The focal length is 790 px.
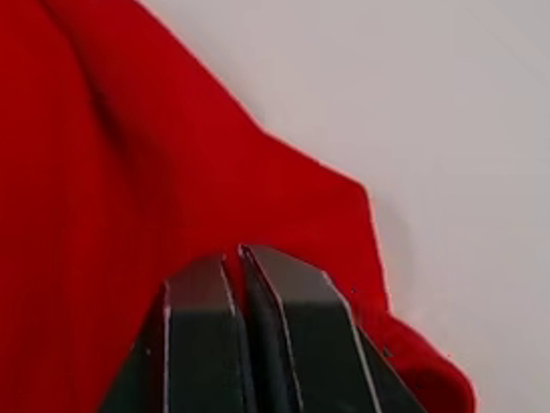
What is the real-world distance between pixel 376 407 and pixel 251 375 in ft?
0.04

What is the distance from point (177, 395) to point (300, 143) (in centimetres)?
8.0

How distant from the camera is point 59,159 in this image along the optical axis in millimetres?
129

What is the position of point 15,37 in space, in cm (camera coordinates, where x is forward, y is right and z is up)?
(13.9, -4.7, 3.1)

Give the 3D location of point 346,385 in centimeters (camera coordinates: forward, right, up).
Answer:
(6.6, 0.6, -1.5)

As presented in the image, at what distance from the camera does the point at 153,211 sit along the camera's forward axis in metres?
0.12

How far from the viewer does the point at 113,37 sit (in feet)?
0.44

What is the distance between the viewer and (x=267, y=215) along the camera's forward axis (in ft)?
0.40

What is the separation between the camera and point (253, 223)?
121 mm

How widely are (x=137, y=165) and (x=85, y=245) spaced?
0.02m

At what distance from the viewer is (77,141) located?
130mm

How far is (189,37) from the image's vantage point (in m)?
0.15

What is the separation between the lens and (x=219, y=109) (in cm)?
12.9

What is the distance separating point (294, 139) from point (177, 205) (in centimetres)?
2.7

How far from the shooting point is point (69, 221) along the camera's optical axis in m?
0.12

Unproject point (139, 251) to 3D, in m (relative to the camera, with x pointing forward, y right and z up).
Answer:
(0.122, -0.021, -0.007)
